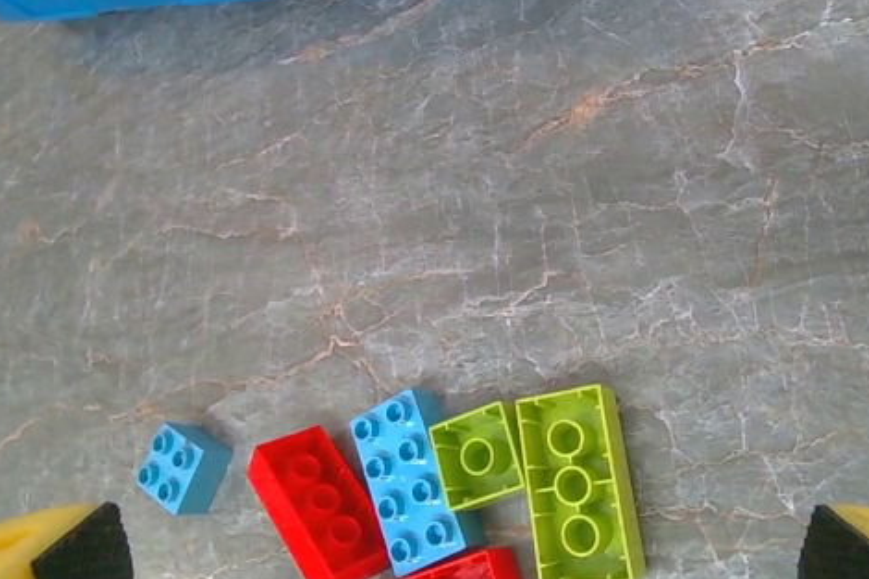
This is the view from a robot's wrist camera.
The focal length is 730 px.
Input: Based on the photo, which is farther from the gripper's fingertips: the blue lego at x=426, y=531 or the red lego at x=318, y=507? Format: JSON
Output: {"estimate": "red lego"}
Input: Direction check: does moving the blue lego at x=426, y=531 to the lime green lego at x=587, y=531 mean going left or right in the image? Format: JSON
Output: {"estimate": "right"}
